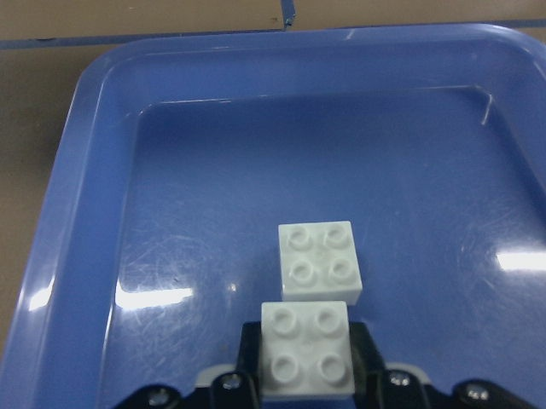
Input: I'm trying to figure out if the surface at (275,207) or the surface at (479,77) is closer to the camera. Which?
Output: Looks like the surface at (275,207).
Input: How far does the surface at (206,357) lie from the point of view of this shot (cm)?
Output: Its depth is about 16.3 cm.
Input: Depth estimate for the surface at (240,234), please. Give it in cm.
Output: Its depth is about 19.4 cm.
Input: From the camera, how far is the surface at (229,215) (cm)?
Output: It's about 20.0 cm away.
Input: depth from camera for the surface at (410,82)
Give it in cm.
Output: Estimated at 24.8 cm.
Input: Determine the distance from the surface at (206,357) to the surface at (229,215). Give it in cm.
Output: It comes to 6.9 cm.
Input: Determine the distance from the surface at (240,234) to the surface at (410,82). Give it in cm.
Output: About 14.7 cm.
